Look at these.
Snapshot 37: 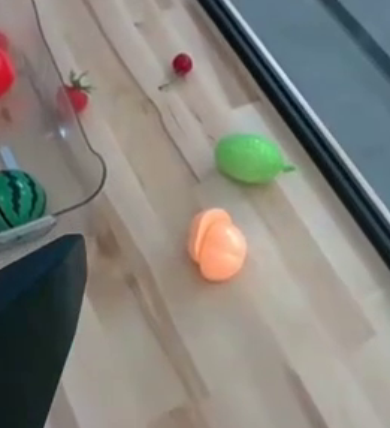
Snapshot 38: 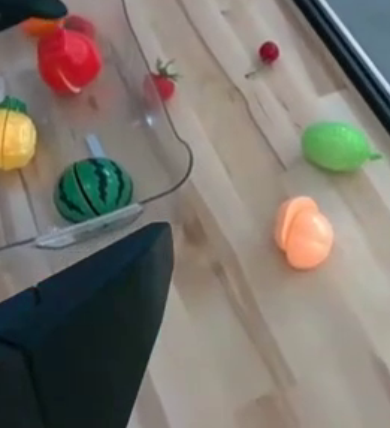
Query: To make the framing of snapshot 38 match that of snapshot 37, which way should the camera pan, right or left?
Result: Right.
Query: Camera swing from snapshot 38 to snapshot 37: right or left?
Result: Right.
